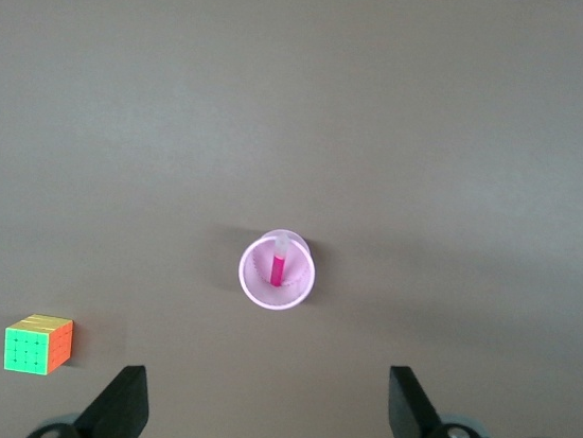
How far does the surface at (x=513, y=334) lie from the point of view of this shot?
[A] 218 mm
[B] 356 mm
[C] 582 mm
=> C
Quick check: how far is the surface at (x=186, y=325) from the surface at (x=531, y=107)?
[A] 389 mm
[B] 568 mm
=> B
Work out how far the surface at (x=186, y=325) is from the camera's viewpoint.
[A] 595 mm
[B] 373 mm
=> A
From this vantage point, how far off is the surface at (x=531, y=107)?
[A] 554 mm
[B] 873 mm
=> A
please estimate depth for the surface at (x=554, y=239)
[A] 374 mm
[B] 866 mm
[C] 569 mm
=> C
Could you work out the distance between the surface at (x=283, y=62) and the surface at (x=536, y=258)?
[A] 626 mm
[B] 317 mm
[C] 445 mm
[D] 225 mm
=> C
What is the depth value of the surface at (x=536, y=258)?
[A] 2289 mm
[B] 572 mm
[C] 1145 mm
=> B
